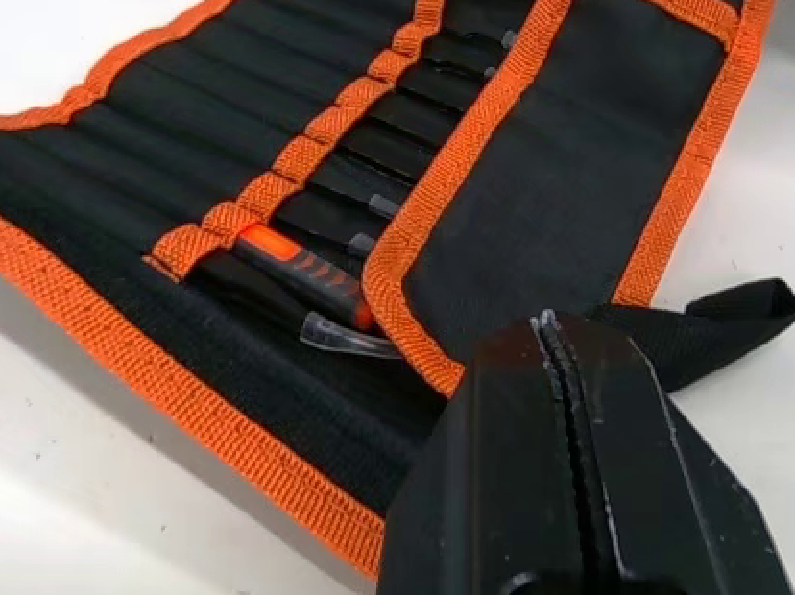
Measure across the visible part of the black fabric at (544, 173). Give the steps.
True span ≈ 4.5 cm
Edges: (490, 140), (640, 233)
Span in pixels = √((640 - 490)² + (233 - 140)²) = 176 px
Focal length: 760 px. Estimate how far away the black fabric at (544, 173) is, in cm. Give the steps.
Depth = focal length · true span / span in pixels = 760 · 4.5 / 176 = 19.4 cm
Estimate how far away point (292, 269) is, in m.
0.167
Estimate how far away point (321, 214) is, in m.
0.184
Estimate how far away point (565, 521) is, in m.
0.060
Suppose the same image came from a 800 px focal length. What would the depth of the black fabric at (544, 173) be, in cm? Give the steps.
Depth = focal length · true span / span in pixels = 800 · 4.5 / 176 = 20.5 cm
